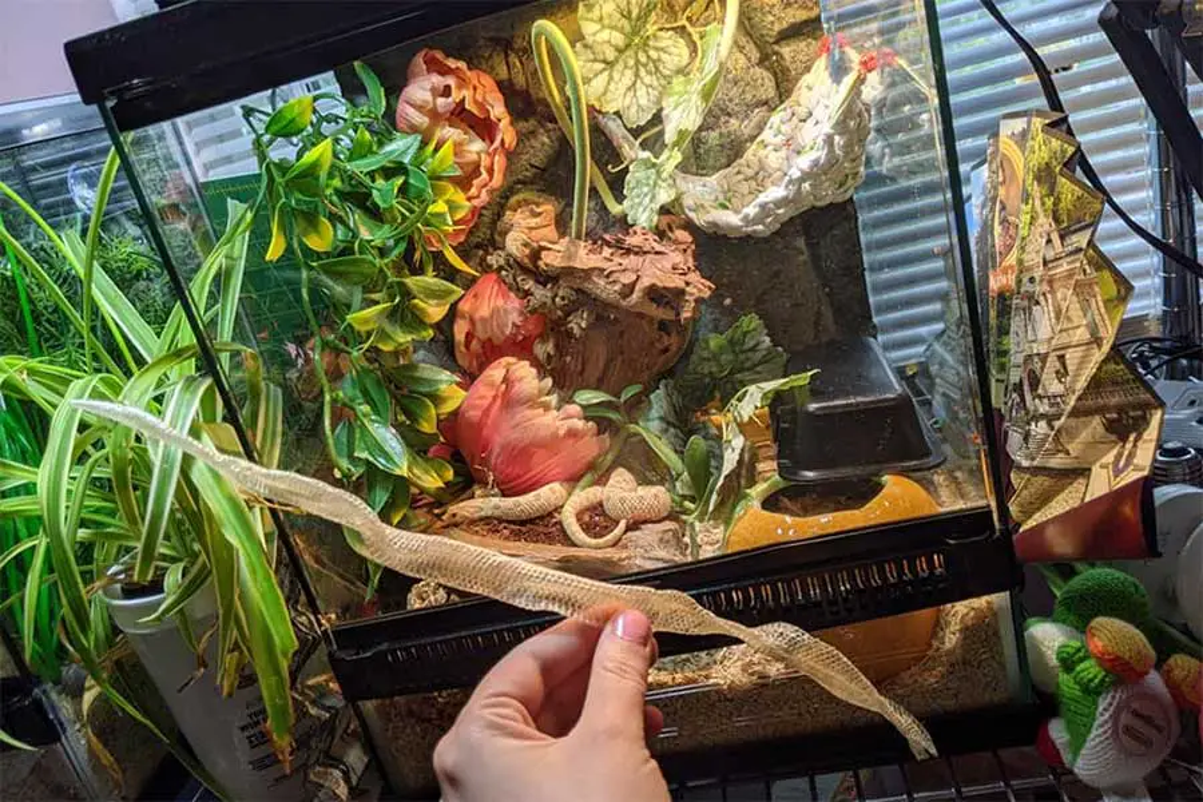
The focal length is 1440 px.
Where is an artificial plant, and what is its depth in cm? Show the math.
Location: (368, 280)
Edge pixels: (356, 63), (404, 512)
Span in the image = sqrt((404 - 356)^2 + (512 - 63)^2) = 452 px
Actual span ≈ 24.8 cm
Distance from the camera = focal length * actual span / span in the image = 1440 * 24.8 / 452 = 79.0 cm
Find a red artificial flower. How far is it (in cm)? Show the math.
Location: (460, 124)
Edge pixels: (429, 48), (488, 201)
Span in the image = sqrt((488 - 429)^2 + (201 - 48)^2) = 164 px
Actual span ≈ 8.7 cm
Distance from the camera = focal length * actual span / span in the image = 1440 * 8.7 / 164 = 76.4 cm
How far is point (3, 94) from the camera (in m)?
0.96
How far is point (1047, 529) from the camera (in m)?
0.76
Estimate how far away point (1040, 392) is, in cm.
77.9
